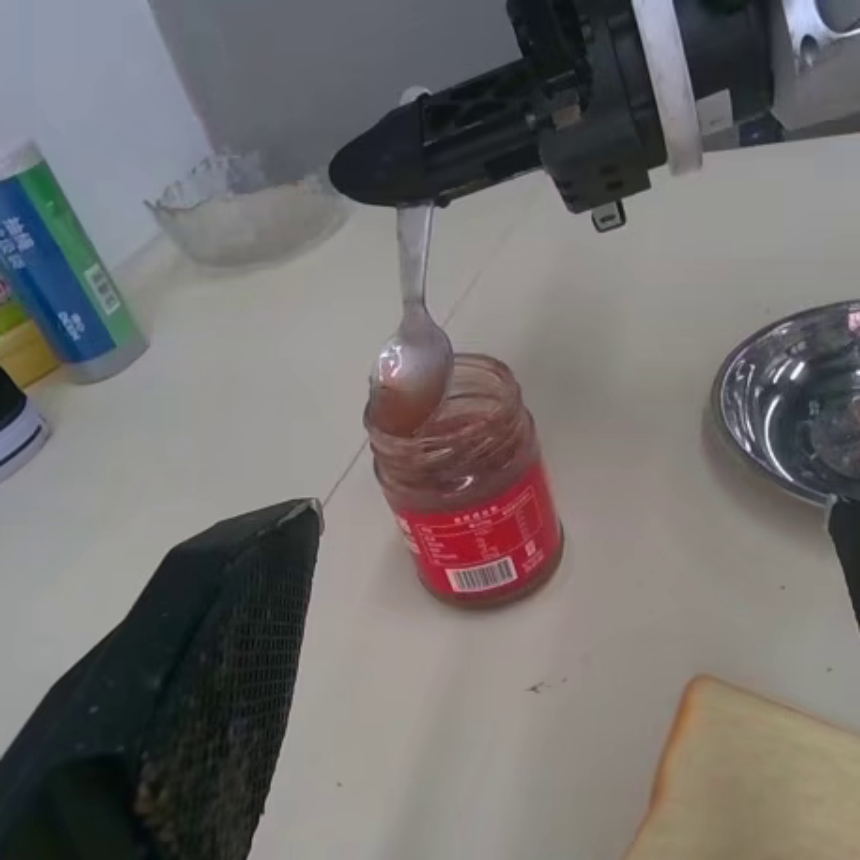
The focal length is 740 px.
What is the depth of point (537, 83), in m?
0.208
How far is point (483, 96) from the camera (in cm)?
22.0
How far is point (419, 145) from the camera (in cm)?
22.3
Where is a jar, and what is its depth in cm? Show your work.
Position in the image: (462, 483)
Endpoints: (394, 515), (540, 455)
Size in the image = √((540 − 394)² + (515 − 455)²) = 158 px
Actual size ≈ 5.2 cm
Distance from the camera = focal length × actual size ÷ size in the image = 740 × 5.2 ÷ 158 = 24.4 cm
